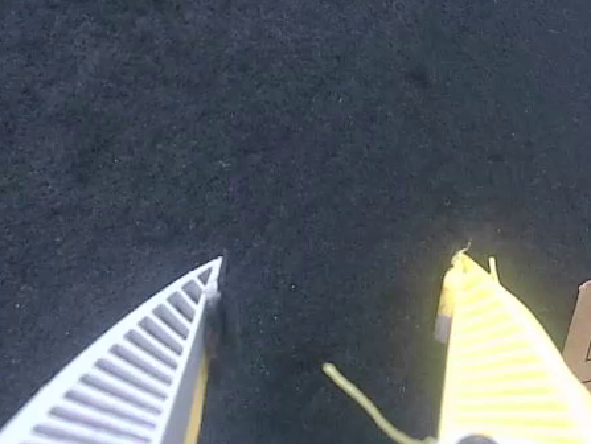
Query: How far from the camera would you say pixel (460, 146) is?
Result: Estimated at 26.8 cm.
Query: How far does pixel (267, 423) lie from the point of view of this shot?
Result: It's about 19.9 cm away.
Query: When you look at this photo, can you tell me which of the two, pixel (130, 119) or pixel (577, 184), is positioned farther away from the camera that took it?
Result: Pixel (577, 184), it's more distant.
